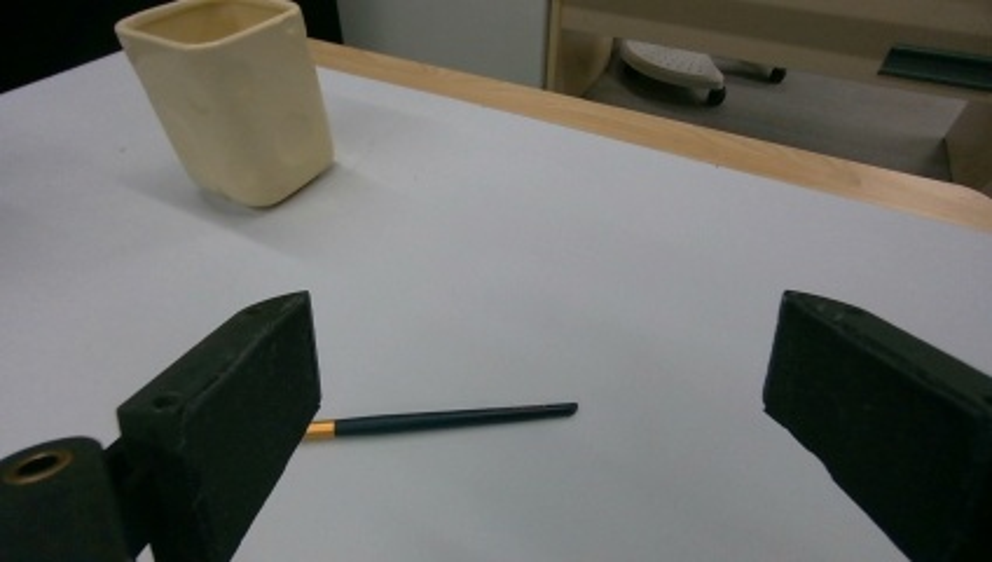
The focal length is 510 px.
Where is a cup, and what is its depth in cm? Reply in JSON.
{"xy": [230, 94], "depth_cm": 27.8}
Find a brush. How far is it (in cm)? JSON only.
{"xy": [452, 417], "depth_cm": 22.4}
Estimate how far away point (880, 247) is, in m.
0.308
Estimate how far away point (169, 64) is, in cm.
27.0
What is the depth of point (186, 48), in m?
0.258
